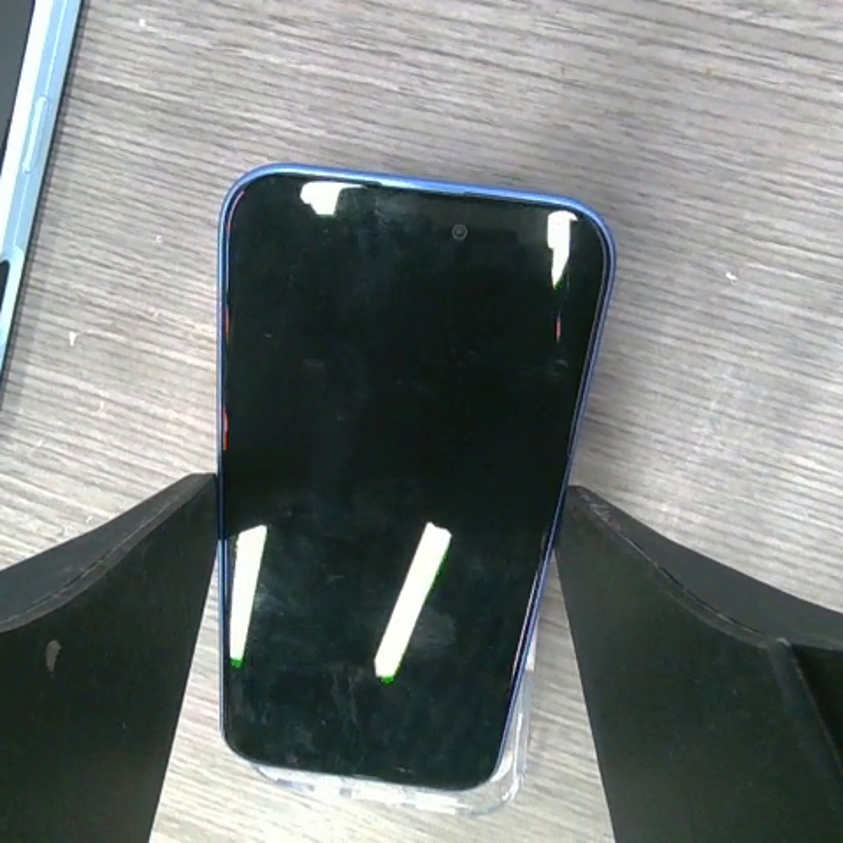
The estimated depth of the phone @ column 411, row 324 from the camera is 13.1 cm.
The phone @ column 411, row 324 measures 7.1 cm across.
